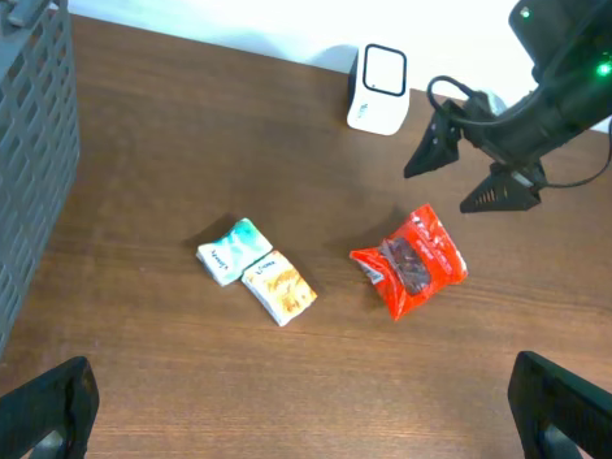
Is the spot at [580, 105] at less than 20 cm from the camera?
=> No.
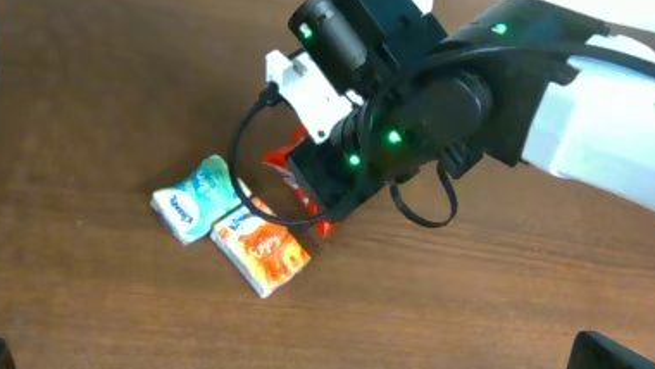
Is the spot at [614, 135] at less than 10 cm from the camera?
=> No.
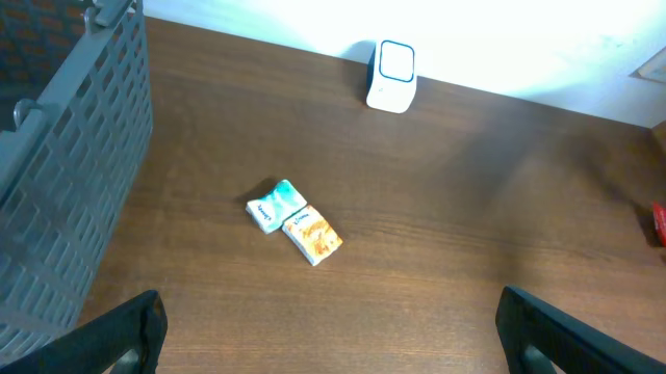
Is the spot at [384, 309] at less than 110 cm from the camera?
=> Yes.
